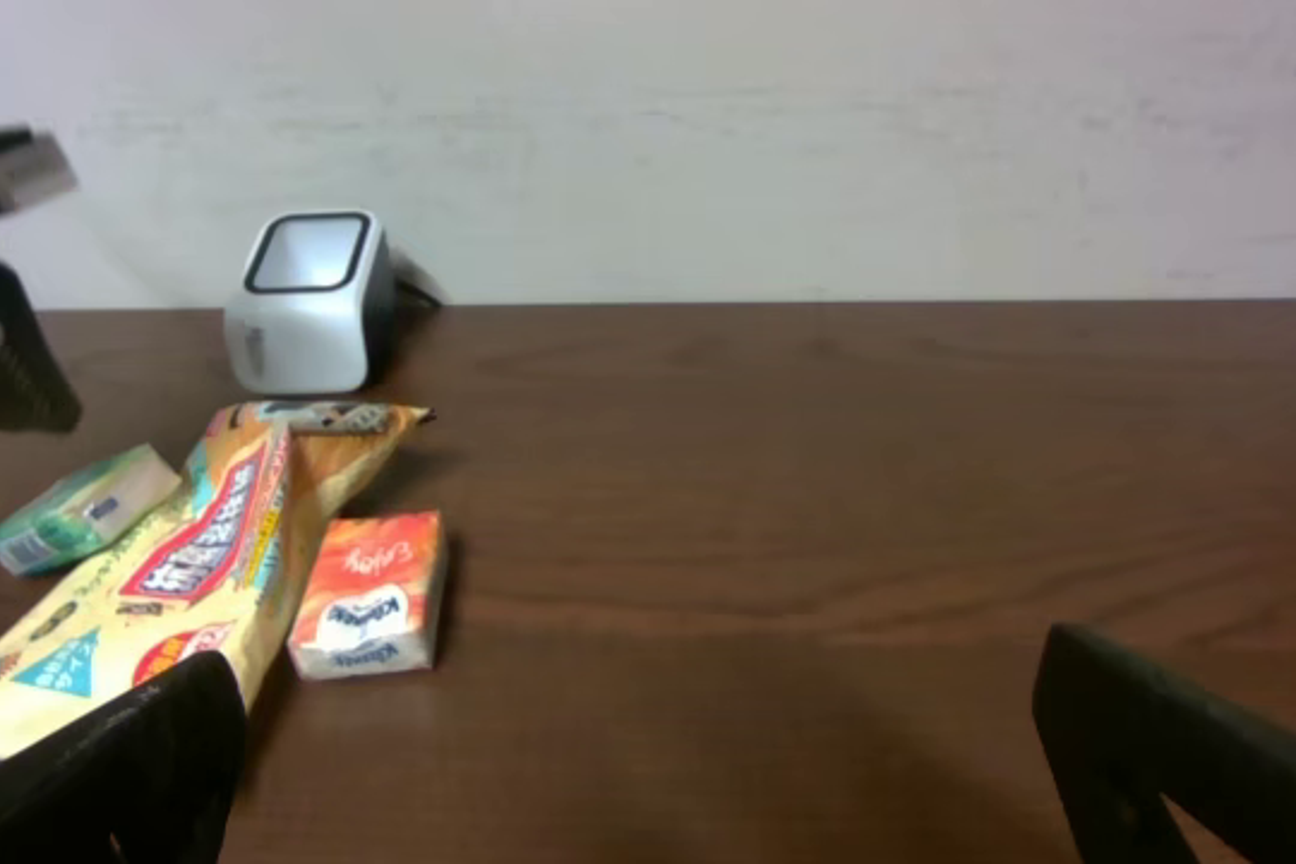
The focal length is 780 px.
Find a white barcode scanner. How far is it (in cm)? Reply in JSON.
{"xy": [310, 310], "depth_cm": 47.4}
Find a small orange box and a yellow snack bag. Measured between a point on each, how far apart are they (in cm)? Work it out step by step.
Small orange box: at (366, 627), depth ≈ 29.0 cm
Yellow snack bag: at (188, 589), depth ≈ 30.2 cm
Offset in the image plane ≈ 7.4 cm
Depth offset = 30.2 − 29.0 = 1.2 cm
Straight-line distance = √(offset in the image plane² + depth offset²) = √(7.4² + 1.2²) = 7.5 cm
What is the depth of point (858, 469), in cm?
40.9
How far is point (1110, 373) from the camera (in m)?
0.489
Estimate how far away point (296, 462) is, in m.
0.333
